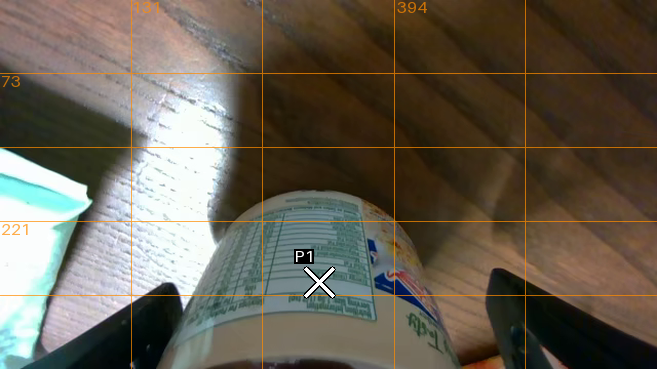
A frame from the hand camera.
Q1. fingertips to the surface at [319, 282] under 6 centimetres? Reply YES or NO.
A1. YES

